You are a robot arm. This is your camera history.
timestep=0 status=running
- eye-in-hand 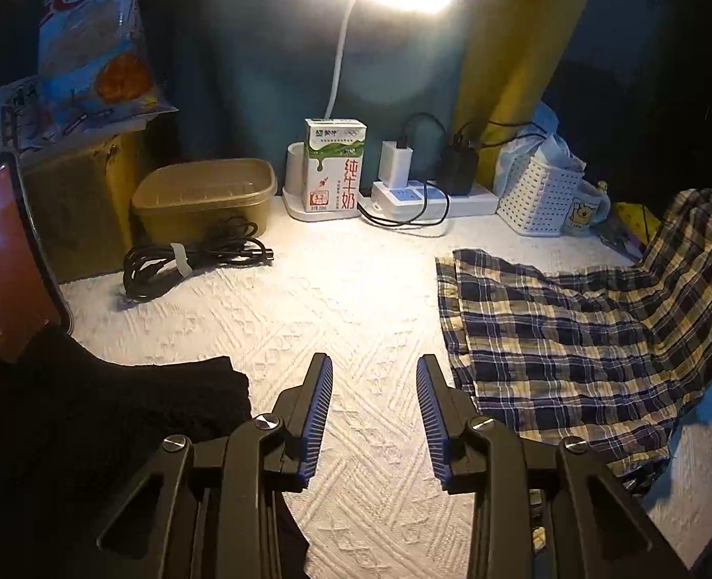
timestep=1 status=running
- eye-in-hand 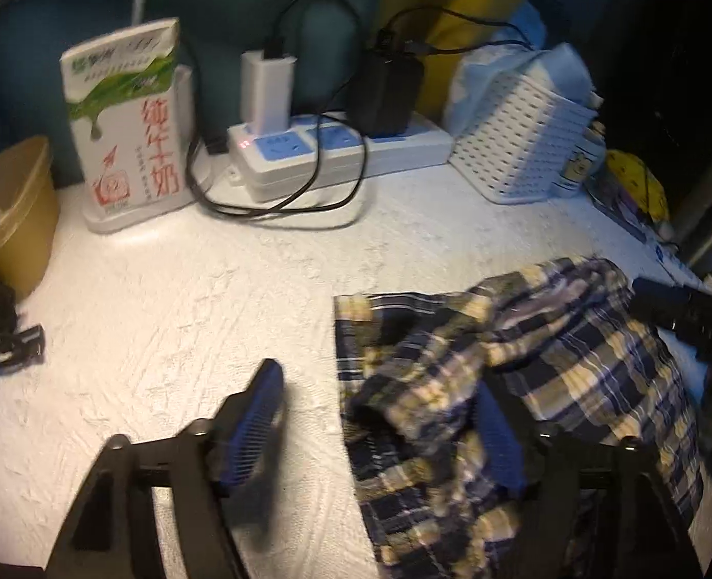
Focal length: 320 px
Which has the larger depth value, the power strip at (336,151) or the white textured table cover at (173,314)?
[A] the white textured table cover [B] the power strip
[B] the power strip
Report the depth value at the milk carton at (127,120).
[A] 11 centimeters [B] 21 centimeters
[A] 11 centimeters
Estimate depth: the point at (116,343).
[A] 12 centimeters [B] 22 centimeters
[A] 12 centimeters
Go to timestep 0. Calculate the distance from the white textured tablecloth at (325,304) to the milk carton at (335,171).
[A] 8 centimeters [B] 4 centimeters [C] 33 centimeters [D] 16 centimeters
[D] 16 centimeters
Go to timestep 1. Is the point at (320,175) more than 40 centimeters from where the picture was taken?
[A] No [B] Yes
[A] No
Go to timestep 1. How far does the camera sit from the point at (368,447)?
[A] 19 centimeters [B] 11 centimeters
[B] 11 centimeters
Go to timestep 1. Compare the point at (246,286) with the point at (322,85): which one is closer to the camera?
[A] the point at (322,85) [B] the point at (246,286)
[B] the point at (246,286)
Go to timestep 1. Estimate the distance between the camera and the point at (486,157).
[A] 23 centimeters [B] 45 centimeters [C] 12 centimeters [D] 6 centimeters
[A] 23 centimeters
